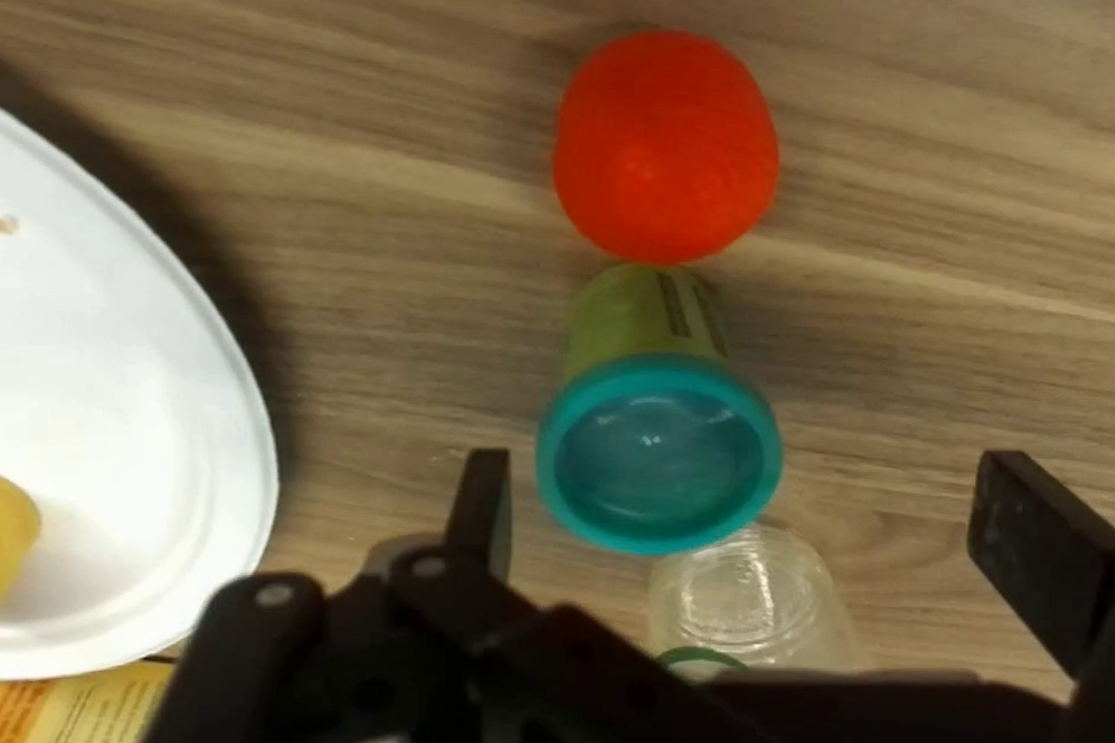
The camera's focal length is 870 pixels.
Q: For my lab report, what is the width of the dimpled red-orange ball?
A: It's about 0.041 m across.
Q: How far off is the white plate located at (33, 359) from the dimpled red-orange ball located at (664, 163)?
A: 0.178 m or so.
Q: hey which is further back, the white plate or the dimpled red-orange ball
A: The white plate is deeper.
